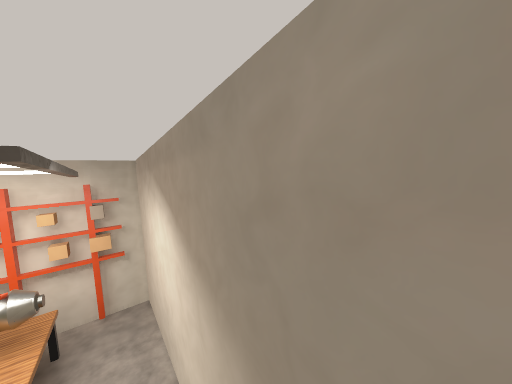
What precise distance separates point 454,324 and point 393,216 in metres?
0.243

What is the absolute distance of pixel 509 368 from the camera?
0.362 meters

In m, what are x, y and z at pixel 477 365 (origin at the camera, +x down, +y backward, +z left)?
(0.345, -0.395, -0.441)

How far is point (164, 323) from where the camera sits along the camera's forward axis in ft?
11.047

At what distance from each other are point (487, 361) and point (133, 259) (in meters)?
5.542

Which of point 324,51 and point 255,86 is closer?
point 324,51

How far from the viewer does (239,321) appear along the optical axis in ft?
3.892

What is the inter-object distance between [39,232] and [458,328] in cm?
559.4

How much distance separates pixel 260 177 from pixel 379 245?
0.527m

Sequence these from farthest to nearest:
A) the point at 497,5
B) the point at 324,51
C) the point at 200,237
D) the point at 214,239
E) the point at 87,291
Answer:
the point at 87,291 > the point at 200,237 > the point at 214,239 > the point at 324,51 > the point at 497,5

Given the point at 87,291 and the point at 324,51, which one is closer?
the point at 324,51

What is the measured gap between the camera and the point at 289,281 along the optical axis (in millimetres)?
808

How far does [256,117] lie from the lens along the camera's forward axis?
2.897 ft

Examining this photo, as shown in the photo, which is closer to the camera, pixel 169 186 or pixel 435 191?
pixel 435 191

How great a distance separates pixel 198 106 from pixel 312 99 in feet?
3.259

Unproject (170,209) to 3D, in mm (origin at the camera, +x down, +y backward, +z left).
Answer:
(204, -2308, 995)

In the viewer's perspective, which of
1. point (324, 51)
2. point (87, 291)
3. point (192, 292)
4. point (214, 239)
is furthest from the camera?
point (87, 291)

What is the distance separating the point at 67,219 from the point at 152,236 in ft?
6.390

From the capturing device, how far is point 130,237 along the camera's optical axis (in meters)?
4.594

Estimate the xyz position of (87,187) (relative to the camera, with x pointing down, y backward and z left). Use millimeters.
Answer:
(-89, -3923, 3335)

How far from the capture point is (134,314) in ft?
14.308

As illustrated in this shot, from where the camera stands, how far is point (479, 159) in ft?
1.208

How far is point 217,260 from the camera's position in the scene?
4.476 feet
